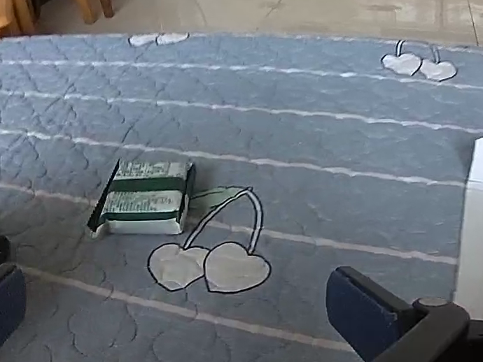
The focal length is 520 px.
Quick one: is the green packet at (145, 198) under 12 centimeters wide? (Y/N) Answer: Y
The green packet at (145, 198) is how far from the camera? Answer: 28.6 centimeters
